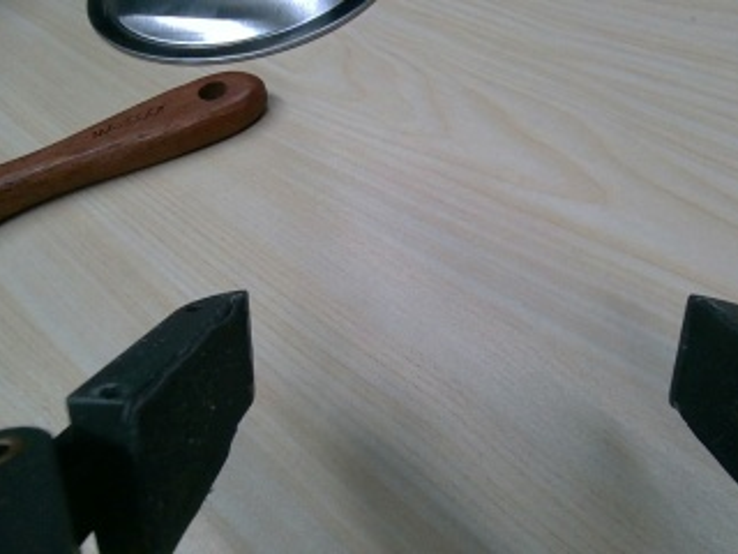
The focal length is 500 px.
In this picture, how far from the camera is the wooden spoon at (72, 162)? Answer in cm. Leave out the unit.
17.2
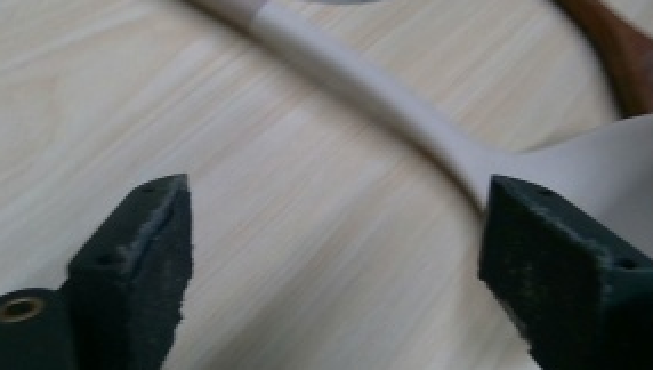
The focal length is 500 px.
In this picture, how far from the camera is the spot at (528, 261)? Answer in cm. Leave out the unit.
8.7
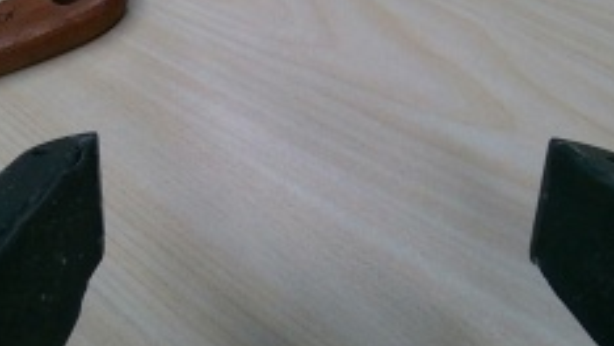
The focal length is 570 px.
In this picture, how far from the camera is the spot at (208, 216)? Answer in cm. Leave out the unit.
14.6
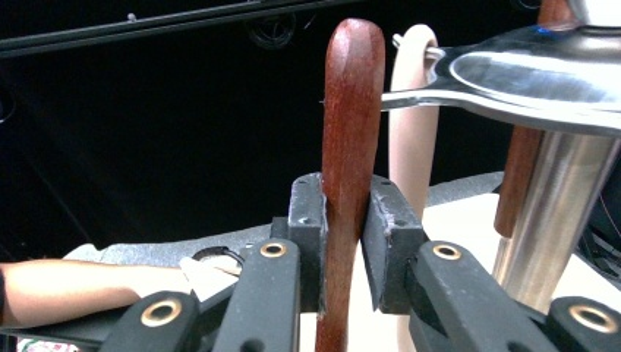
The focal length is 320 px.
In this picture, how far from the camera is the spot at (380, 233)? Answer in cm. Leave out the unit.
7.6
